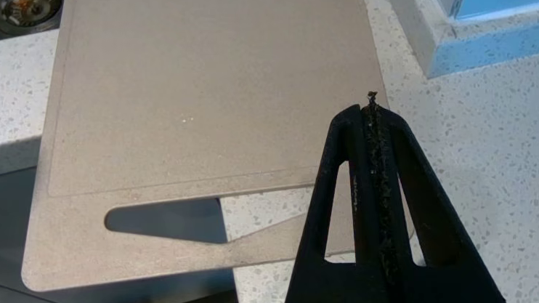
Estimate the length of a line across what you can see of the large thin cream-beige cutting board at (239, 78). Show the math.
True span ~ 25.1 cm
Opposite edges: (48, 95), (380, 67)
Span in pixels = sqrt((380 - 48)**2 + (95 - 67)**2) = 333 px
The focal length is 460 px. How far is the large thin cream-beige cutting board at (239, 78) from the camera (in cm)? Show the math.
Depth = focal length * true span / span in pixels = 460 * 25.1 / 333 = 34.7 cm
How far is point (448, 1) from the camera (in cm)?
30.9
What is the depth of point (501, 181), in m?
0.309
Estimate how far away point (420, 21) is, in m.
0.328
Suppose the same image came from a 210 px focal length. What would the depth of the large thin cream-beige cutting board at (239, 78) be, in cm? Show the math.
Depth = focal length * true span / span in pixels = 210 * 25.1 / 333 = 15.8 cm
